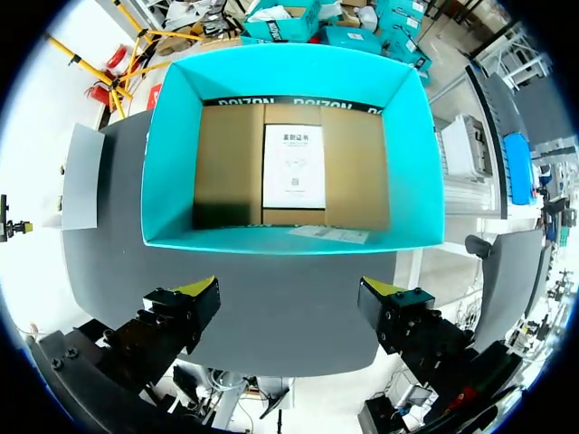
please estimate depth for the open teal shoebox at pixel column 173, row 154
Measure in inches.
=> 10.0 in
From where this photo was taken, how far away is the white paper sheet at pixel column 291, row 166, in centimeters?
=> 34.5 cm
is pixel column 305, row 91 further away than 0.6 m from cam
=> no
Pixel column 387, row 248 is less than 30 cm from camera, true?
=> yes
